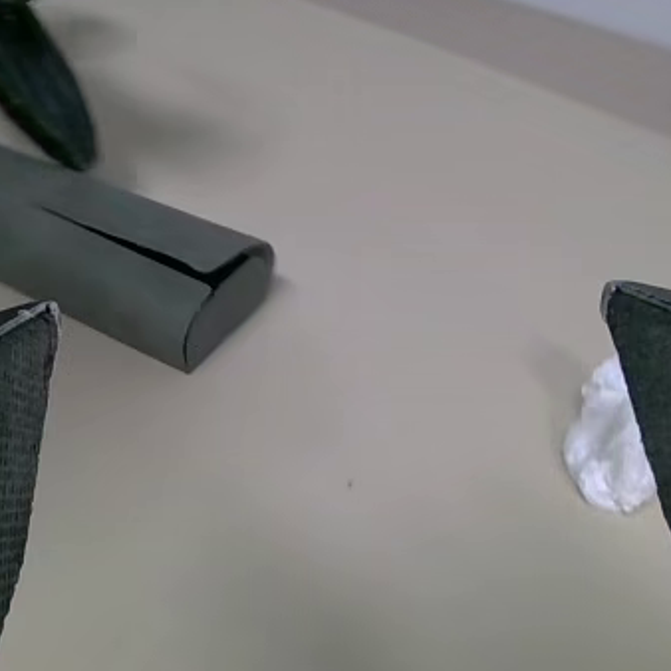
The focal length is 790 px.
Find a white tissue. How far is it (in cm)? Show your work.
Location: (606, 459)
Endpoints: (585, 387), (622, 511)
Size in pixels = √((622 - 585)² + (511 - 387)²) = 129 px
True size ≈ 4.2 cm
Distance = focal length · true size / size in pixels = 790 · 4.2 / 129 = 25.7 cm
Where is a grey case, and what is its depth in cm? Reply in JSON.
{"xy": [159, 278], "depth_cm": 27.3}
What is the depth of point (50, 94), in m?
0.337
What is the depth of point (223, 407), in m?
0.269
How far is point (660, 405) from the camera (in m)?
0.088
